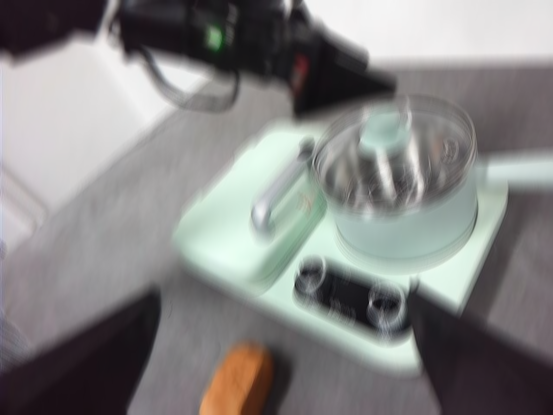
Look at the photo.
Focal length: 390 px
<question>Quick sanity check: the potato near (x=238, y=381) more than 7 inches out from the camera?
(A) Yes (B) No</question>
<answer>(A) Yes</answer>
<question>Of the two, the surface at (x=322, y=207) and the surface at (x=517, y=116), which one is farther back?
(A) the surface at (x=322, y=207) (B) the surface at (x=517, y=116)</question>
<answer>(B) the surface at (x=517, y=116)</answer>
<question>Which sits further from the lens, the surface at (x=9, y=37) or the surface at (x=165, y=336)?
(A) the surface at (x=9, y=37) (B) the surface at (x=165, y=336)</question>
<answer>(B) the surface at (x=165, y=336)</answer>
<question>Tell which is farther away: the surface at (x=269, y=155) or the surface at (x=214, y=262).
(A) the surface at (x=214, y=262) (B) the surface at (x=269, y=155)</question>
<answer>(B) the surface at (x=269, y=155)</answer>
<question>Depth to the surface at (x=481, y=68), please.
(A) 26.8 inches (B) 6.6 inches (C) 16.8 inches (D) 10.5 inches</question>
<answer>(A) 26.8 inches</answer>
